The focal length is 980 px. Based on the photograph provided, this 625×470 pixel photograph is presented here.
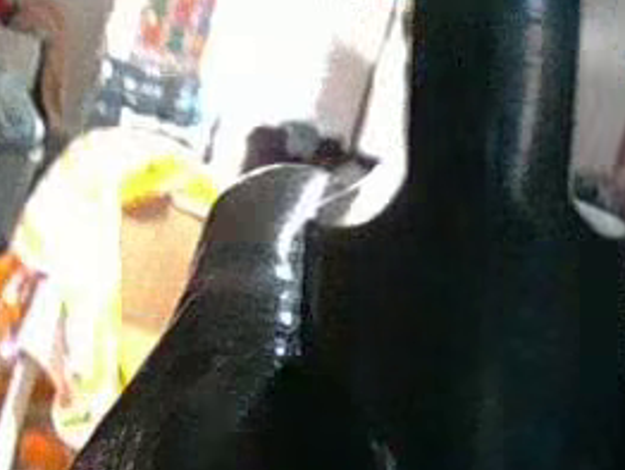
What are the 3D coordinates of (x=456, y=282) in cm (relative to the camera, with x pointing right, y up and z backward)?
(0.9, -0.3, -5.8)

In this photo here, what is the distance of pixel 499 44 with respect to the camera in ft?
0.19

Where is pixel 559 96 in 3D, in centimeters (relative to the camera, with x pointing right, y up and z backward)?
(1.5, 0.8, -5.8)

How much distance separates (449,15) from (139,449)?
32 mm

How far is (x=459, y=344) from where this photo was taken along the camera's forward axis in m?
0.06

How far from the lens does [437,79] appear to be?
5.8 centimetres

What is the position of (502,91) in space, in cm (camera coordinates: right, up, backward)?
(1.1, 0.9, -5.7)

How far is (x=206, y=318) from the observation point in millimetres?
69

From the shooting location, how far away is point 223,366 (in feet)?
0.21

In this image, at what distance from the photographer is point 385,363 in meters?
0.06

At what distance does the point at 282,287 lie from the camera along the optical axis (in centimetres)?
7.1

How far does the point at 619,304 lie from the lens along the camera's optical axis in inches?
2.35

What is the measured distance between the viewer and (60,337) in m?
1.40
